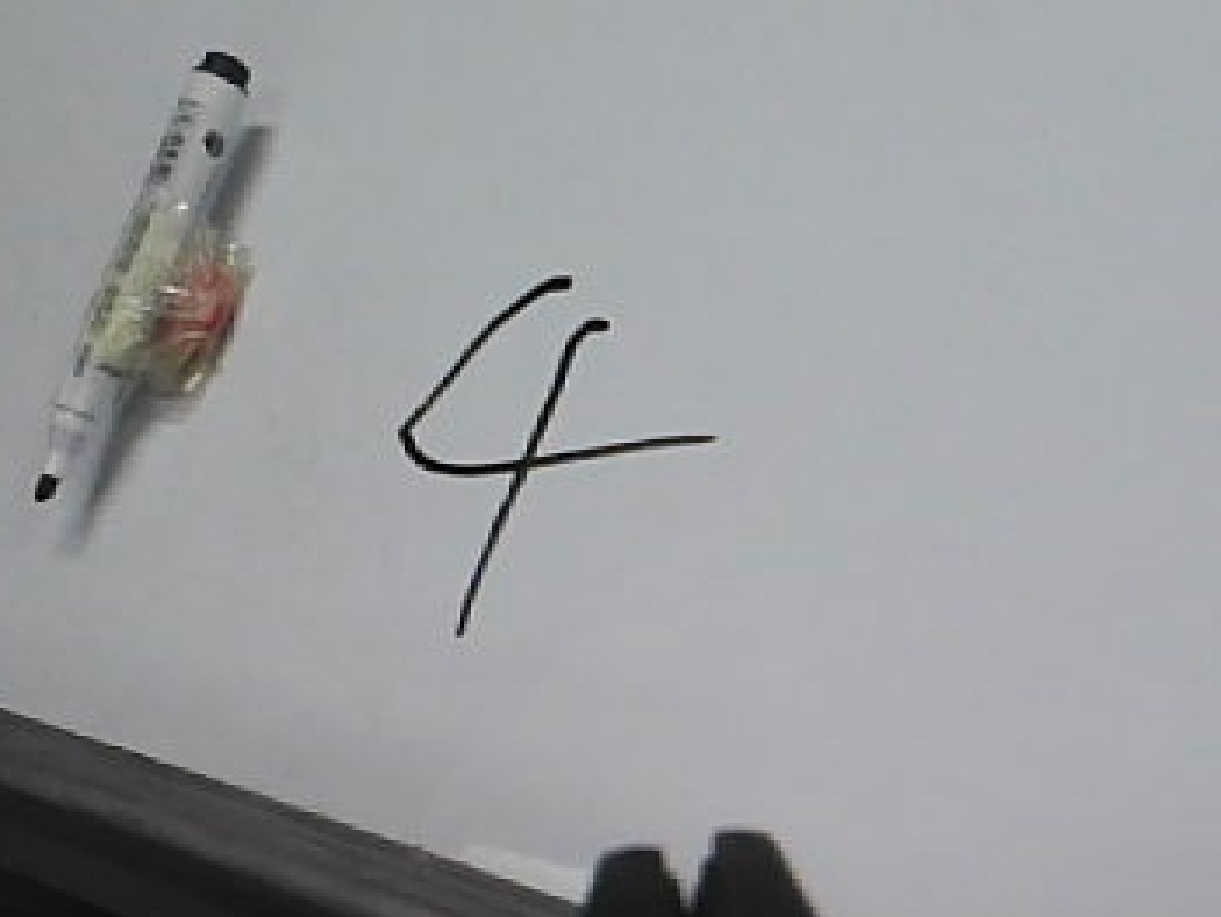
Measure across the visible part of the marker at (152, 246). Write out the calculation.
Real size: about 13.0 cm
Endpoints: (44, 500), (233, 57)
Apparent size = sqrt((233 - 44)^2 + (500 - 57)^2) = 482 px
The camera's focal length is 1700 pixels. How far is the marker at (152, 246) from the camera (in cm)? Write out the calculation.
Depth = focal length * real size / apparent size = 1700 * 13.0 / 482 = 45.9 cm
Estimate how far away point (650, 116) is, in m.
0.408
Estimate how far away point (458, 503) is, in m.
0.402
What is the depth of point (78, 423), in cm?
46.6
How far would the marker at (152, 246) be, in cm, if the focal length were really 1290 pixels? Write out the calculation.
Depth = focal length * real size / apparent size = 1290 * 13.0 / 482 = 34.8 cm
